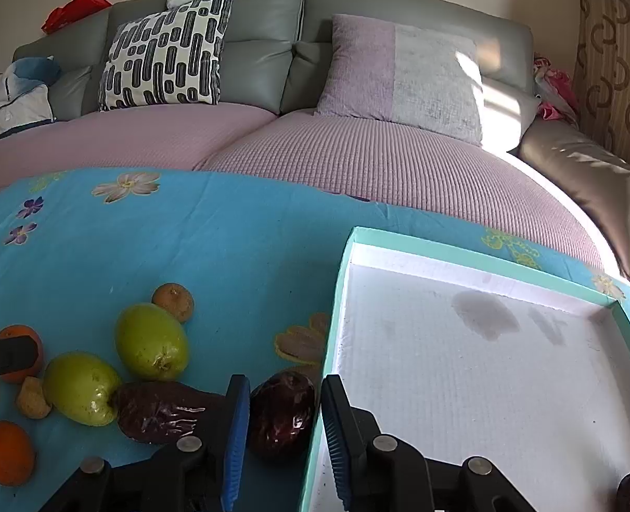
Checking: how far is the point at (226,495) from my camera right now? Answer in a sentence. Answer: The point at (226,495) appears at a camera distance of 0.058 m.
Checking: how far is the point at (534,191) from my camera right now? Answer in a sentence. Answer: The point at (534,191) appears at a camera distance of 0.455 m.
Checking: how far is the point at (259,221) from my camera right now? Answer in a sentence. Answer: The point at (259,221) appears at a camera distance of 0.276 m.
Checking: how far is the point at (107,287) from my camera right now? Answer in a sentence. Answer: The point at (107,287) appears at a camera distance of 0.195 m.
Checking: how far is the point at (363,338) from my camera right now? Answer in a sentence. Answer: The point at (363,338) appears at a camera distance of 0.184 m.
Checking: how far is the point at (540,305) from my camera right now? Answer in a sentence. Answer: The point at (540,305) appears at a camera distance of 0.230 m.
